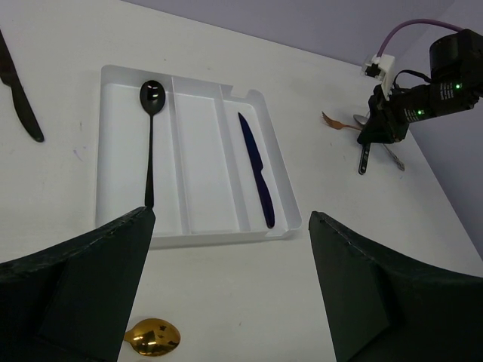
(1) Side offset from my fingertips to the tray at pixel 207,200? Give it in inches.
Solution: Roughly 1.7 inches left for the tray at pixel 207,200.
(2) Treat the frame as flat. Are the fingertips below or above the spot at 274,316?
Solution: The fingertips appear above the spot at 274,316 in the frame.
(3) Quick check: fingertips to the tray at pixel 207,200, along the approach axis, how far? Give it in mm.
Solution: 161 millimeters from the fingertips.
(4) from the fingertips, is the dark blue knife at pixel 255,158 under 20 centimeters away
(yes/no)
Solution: No.
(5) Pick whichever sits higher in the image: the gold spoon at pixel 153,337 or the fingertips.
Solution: In the image, the fingertips appear higher than the gold spoon at pixel 153,337.
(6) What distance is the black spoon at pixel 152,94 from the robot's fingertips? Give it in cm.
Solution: 34.3 centimeters in a straight line.
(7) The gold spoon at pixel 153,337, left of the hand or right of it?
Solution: The gold spoon at pixel 153,337? left.
